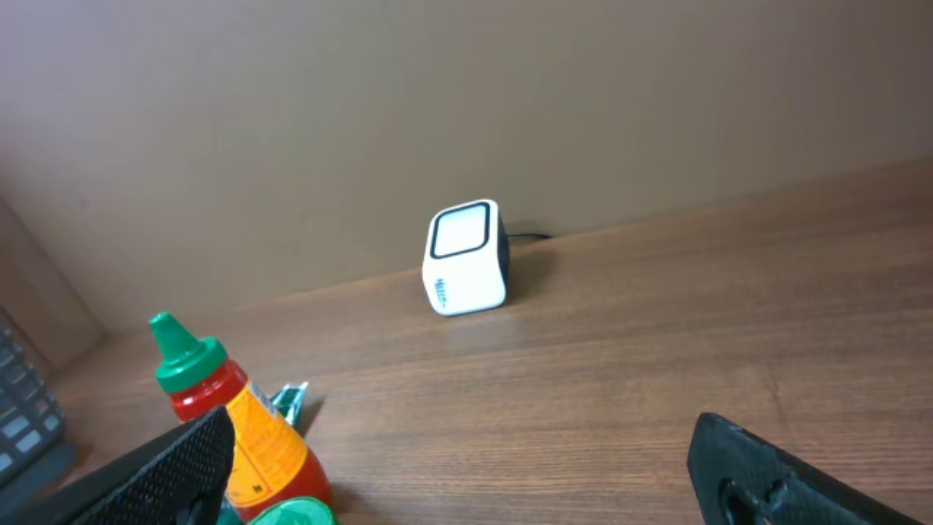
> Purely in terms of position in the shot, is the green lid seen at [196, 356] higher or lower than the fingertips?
higher
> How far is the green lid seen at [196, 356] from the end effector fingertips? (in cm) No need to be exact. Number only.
25
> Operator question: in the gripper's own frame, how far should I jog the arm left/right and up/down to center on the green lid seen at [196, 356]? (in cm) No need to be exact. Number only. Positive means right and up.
[-16, -10]
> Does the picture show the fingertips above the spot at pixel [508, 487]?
yes
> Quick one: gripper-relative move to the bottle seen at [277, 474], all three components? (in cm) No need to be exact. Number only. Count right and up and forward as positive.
[-12, -18, 15]
